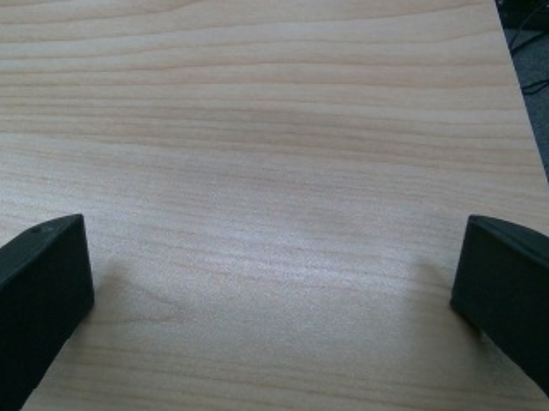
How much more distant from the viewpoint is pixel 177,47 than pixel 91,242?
3.5 cm

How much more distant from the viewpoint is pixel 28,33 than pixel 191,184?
2.3 cm

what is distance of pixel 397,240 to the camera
10.8 cm

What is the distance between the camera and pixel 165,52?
13.4 cm

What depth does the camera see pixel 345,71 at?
13.6 cm

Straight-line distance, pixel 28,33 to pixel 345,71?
12.1 cm

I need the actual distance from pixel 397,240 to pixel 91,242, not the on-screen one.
8.6 cm

